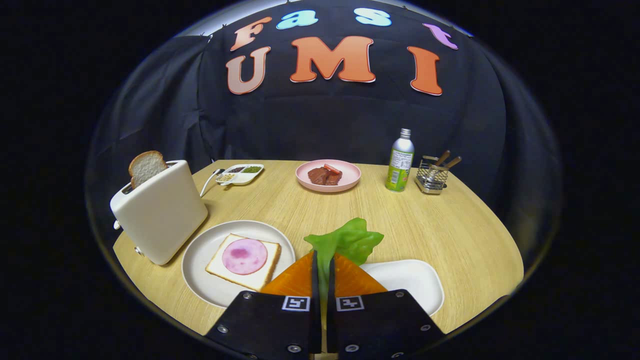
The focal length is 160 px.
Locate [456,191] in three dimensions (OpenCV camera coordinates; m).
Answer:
(0.477, 0.018, 0.452)

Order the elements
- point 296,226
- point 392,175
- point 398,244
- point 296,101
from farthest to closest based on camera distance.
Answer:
1. point 296,101
2. point 392,175
3. point 296,226
4. point 398,244

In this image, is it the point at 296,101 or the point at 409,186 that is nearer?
the point at 409,186

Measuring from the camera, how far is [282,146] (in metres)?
0.809

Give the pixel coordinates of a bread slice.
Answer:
(146, 167)

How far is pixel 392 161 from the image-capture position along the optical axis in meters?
0.435

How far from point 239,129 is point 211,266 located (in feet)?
2.908

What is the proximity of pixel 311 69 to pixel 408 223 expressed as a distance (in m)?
0.770

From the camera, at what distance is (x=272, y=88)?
63.8 cm

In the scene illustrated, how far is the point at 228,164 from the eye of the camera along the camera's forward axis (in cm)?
70.6

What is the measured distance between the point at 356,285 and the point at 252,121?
0.930 metres

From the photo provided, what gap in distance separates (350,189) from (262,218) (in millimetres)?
270

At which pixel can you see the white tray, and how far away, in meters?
(415, 285), 0.172 meters

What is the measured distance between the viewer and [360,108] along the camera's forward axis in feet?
2.041

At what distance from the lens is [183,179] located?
239mm

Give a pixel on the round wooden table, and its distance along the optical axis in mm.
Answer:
[440,235], 280 mm

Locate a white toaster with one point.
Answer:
[160,215]

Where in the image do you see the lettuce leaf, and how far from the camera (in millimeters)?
(350, 240), 164 millimeters

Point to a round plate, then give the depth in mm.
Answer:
[200, 260], 202 mm

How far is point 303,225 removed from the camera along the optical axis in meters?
0.334

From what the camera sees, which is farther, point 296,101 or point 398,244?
point 296,101

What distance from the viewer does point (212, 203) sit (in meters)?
0.397

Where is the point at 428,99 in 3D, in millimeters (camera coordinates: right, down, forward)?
(461, -441, 513)
